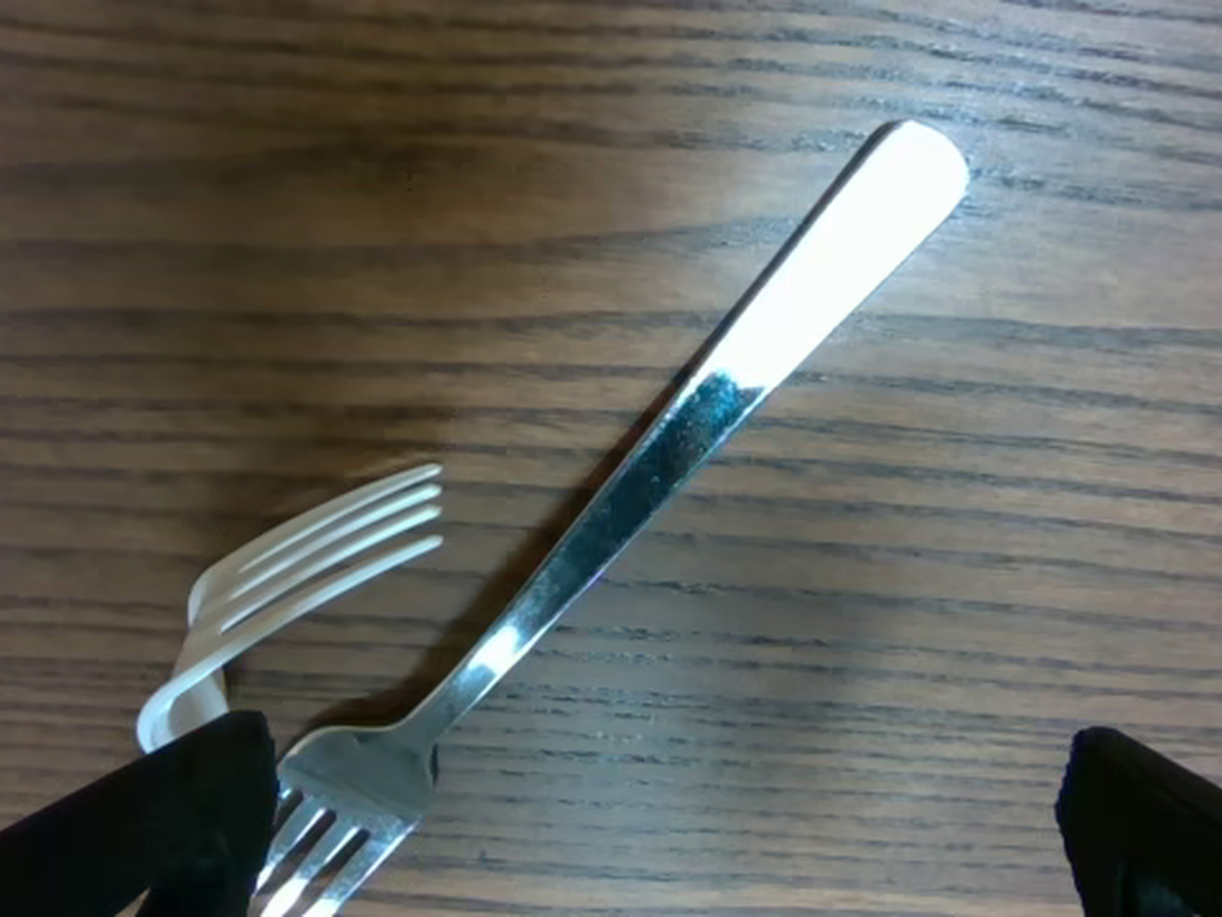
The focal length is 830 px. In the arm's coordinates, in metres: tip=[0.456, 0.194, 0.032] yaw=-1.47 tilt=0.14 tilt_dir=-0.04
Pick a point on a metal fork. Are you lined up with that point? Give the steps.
Metal fork: at (355, 773)
Going straight down, the gripper lands at: (662, 600)
Error right in the image ≈ -0.053 m
Error up in the image ≈ -0.033 m
Image right, in the arm's axes = (cos(yaw), sin(yaw)) = (cos(-1.47), sin(-1.47)) = (0.101, -0.995)
Image up, in the arm's axes = (-sin(yaw), cos(yaw)) = (0.995, 0.101)
Move = error right × image right + error up × image up = -0.053 × (0.101, -0.995) + (-0.033) × (0.995, 0.101) = (-0.038, 0.049) m
Target = tip + move = (0.456, 0.194) + (-0.038, 0.049) = (0.418, 0.243) m
Length of the move = √((-0.038)² + 0.049²) = 0.062 m
Lined up (within 0.02 m)? 0.062 ≥ 0.02, so no
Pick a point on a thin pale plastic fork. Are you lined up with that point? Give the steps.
Thin pale plastic fork: at (339, 546)
Going straight down, the gripper lands at: (662, 600)
Error right in the image ≈ -0.050 m
Error up in the image ≈ 0.009 m
Image right, in the arm's axes = (cos(yaw), sin(yaw)) = (cos(-1.47), sin(-1.47)) = (0.101, -0.995)
Image up, in the arm's axes = (-sin(yaw), cos(yaw)) = (0.995, 0.101)
Move = error right × image right + error up × image up = -0.050 × (0.101, -0.995) + 0.009 × (0.995, 0.101) = (0.004, 0.051) m
Target = tip + move = (0.456, 0.194) + (0.004, 0.051) = (0.460, 0.245) m
Length of the move = √(0.004² + 0.051²) = 0.051 m
Lined up (within 0.02 m)? 0.051 ≥ 0.02, so no
